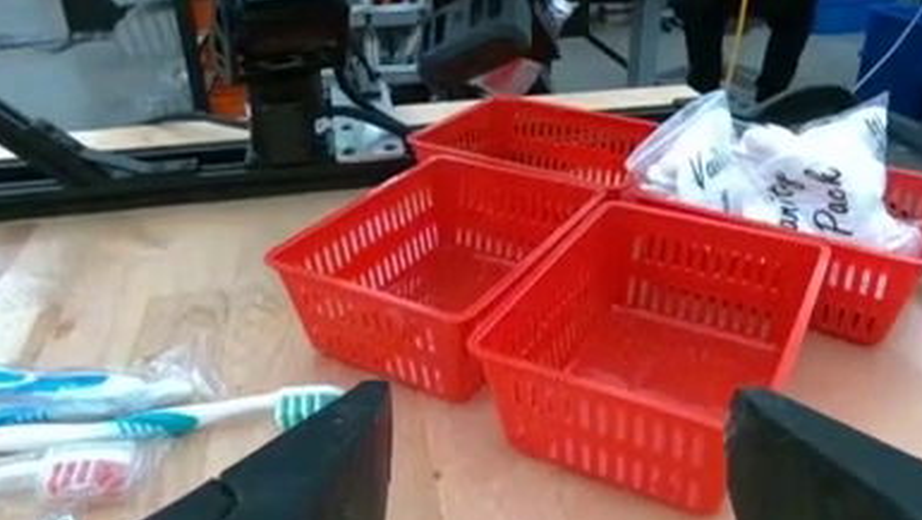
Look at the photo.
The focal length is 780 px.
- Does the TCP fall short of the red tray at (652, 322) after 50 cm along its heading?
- no
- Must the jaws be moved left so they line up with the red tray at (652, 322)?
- no
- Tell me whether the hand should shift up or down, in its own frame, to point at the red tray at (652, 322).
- down
